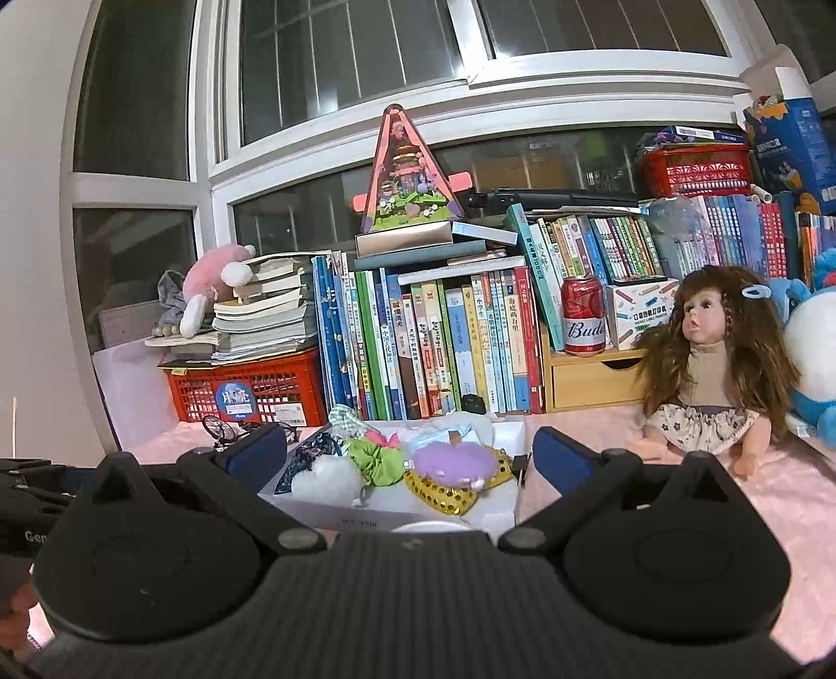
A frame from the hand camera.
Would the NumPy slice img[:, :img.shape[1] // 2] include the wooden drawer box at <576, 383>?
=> no
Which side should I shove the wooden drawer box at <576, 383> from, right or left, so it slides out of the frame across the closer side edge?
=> left
